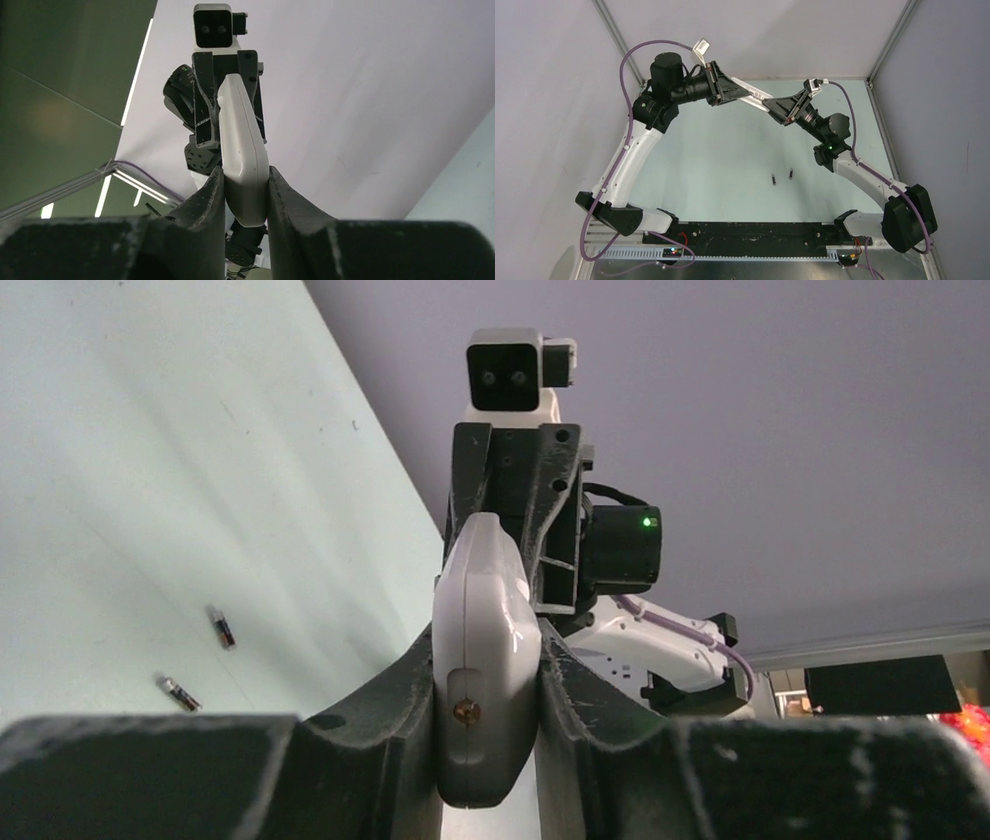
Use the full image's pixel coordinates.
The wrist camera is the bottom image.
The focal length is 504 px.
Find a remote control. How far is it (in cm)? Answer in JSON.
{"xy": [485, 630], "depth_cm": 9.9}
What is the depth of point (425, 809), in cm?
8.3
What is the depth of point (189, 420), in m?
0.540
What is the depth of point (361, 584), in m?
0.694
